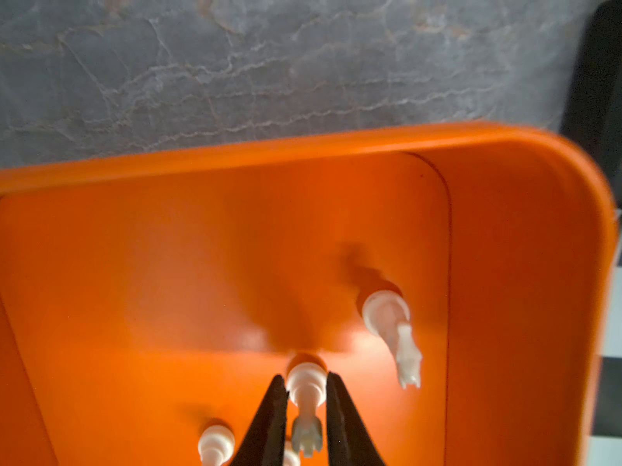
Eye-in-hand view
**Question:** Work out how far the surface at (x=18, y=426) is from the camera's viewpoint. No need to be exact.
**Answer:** 0.11 m

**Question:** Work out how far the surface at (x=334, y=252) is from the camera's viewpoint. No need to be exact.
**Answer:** 0.10 m

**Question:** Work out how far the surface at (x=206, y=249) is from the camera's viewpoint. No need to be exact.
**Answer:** 0.10 m

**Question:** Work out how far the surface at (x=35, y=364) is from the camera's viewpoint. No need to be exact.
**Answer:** 0.11 m

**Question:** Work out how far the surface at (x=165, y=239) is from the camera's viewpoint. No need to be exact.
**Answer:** 0.10 m

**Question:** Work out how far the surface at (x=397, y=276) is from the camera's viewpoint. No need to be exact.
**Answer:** 0.10 m

